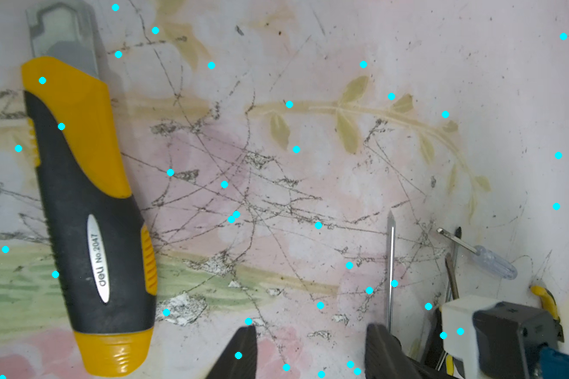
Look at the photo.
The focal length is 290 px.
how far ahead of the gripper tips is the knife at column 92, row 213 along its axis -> approximately 4.3 centimetres
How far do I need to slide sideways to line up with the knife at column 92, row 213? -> left 9.5 centimetres
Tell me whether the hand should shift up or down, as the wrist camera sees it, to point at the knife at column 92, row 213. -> up
